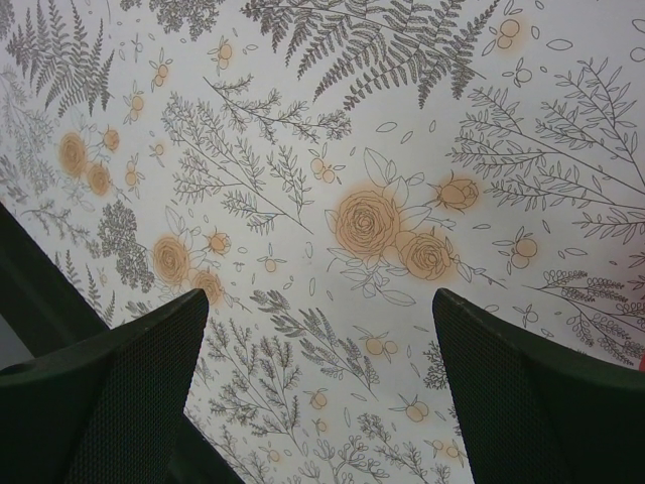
I want to know how far the spot at pixel [291, 77] is from the camera. No need to be exact. Use a full sentence. The distance between the camera and the spot at pixel [291, 77] comes out to 249 millimetres.
What's the straight distance from the spot at pixel [88, 332] over to the spot at pixel [522, 115]? No need to be exact. Answer in a sentence. The spot at pixel [88, 332] and the spot at pixel [522, 115] are 411 millimetres apart.
Tell me how far into the scene the spot at pixel [406, 230] sits, measured from the camera. No need to be exact. Answer in a sentence. From the viewpoint of this photo, the spot at pixel [406, 230] is 231 millimetres away.
Can you see whether the spot at pixel [600, 110] or the spot at pixel [505, 273] is farther from the camera? Answer in a sentence. Of the pair the spot at pixel [600, 110] and the spot at pixel [505, 273], the one farther out is the spot at pixel [505, 273].
